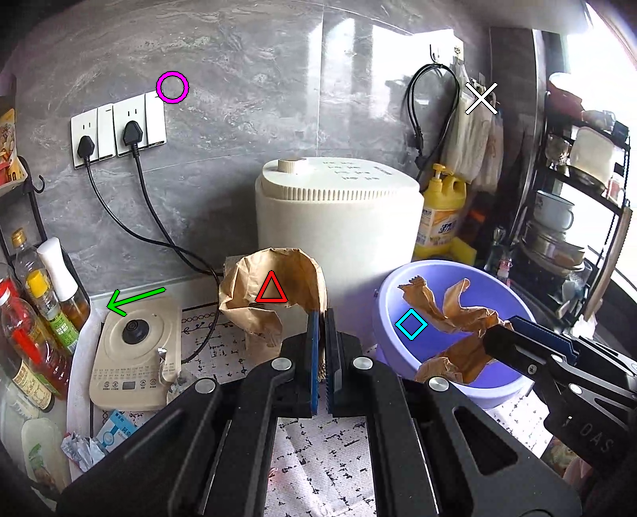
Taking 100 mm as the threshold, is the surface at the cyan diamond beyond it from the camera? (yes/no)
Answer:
yes
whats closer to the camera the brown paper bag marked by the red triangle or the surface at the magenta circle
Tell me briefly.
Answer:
It looks like the brown paper bag marked by the red triangle is nearer.
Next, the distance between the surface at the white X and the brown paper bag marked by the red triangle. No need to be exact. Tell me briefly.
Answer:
approx 667 mm
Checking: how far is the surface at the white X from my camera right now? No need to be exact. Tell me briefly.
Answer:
420 mm or so.
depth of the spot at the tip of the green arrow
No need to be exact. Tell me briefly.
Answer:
351 mm from the camera.
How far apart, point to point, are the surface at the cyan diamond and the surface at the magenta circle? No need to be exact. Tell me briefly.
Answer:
approx 502 mm
